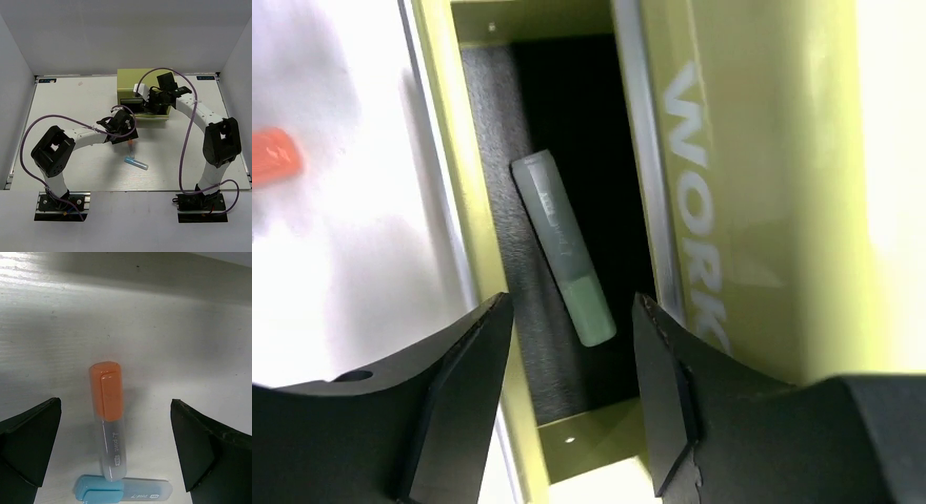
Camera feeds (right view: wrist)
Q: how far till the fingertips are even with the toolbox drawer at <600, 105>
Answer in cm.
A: Looks like 13.5 centimetres.
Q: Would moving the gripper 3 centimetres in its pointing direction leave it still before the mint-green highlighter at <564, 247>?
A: yes
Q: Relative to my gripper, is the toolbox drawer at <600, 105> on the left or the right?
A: Confirmed: right.
